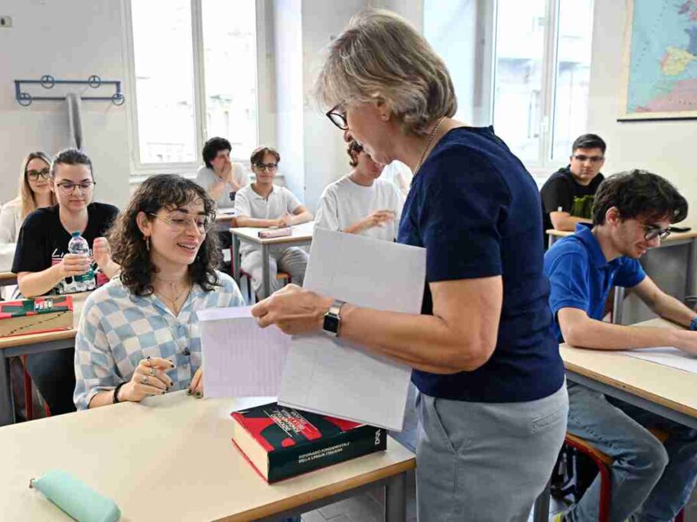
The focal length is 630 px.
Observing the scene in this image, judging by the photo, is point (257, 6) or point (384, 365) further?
point (257, 6)

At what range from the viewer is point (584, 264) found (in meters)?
1.92

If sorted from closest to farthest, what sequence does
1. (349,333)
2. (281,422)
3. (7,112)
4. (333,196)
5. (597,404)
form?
(349,333)
(281,422)
(597,404)
(333,196)
(7,112)

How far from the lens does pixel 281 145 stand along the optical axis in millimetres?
6661

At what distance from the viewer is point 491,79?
5.74 m

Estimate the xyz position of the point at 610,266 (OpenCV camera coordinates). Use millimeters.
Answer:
(852, 17, 2046)

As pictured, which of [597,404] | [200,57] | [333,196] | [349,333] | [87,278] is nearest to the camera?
[349,333]

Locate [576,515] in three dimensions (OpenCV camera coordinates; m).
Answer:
(0.69, 0.77, 1.90)

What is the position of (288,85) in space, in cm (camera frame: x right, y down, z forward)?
(-61, -178, 639)

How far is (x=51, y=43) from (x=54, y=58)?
0.38ft

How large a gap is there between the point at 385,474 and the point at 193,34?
5880mm

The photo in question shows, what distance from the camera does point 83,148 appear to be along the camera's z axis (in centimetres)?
544

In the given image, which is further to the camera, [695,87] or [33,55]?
[33,55]

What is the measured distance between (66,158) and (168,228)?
133 cm

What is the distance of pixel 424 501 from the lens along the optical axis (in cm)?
117

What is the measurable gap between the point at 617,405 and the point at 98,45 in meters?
5.11

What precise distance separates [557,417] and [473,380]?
0.62 feet

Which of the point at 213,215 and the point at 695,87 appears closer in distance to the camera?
the point at 213,215

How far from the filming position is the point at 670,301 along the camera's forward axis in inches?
84.9

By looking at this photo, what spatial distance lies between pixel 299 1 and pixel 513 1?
1988 millimetres

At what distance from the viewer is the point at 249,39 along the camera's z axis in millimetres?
6485

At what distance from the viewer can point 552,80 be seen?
16.7 ft

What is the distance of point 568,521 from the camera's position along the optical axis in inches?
75.8
